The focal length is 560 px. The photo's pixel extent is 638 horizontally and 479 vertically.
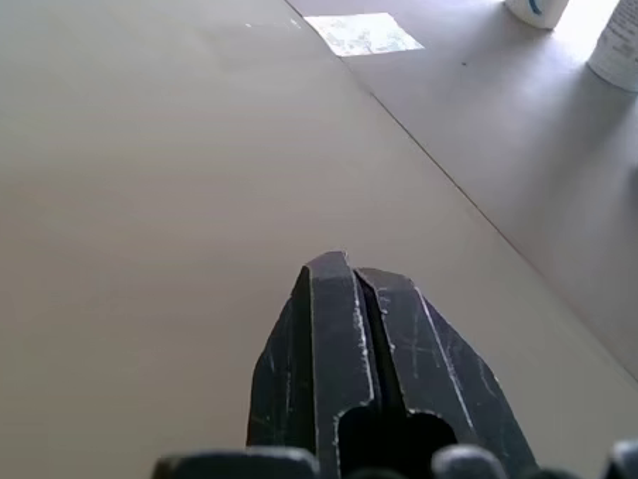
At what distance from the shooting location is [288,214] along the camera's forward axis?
0.216 meters

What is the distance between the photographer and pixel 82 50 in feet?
0.864

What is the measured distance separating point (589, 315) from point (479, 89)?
0.151m

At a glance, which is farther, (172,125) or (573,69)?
(573,69)

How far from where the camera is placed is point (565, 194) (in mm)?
262

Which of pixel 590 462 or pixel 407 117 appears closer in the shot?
pixel 590 462

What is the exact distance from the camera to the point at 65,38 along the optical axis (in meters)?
0.267

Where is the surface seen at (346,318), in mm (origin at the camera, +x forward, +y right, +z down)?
(77, 4, 11)

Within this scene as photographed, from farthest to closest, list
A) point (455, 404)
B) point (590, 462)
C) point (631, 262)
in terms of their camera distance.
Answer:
point (631, 262), point (590, 462), point (455, 404)

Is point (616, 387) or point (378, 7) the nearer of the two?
point (616, 387)

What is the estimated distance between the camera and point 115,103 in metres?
0.239

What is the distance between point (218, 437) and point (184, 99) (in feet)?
0.528

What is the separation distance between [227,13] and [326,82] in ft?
0.258

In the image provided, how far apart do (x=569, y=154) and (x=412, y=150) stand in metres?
0.087

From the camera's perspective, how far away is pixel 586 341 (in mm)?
202

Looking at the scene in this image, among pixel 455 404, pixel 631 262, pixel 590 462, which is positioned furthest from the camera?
pixel 631 262

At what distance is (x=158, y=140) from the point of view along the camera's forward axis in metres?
0.229

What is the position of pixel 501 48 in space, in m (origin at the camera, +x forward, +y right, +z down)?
(0.350, 0.114, -0.119)

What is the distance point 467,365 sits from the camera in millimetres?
73

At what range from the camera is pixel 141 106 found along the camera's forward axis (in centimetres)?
24.3

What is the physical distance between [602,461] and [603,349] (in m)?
0.045

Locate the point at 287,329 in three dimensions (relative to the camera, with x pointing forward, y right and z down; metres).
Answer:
(0.079, -0.005, 0.013)

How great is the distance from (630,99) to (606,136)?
2.10 inches
